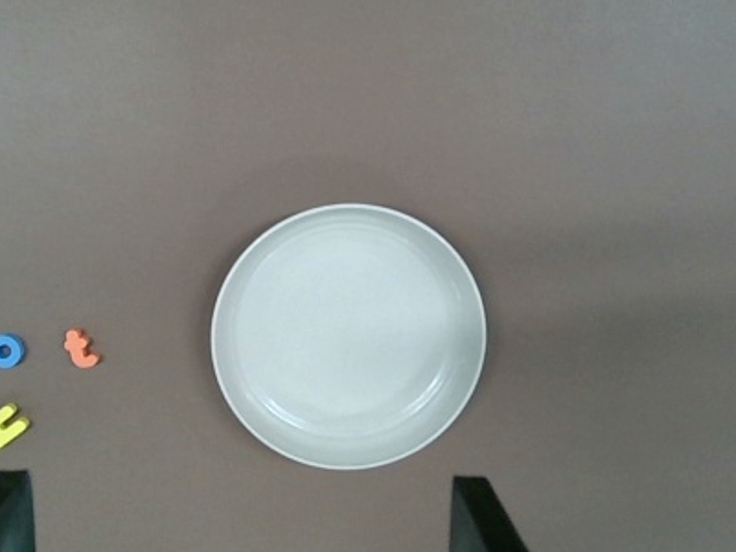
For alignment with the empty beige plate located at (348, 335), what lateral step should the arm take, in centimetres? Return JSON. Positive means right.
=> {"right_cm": 5.4}
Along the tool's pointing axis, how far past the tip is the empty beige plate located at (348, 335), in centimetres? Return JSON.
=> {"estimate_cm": 36.2}
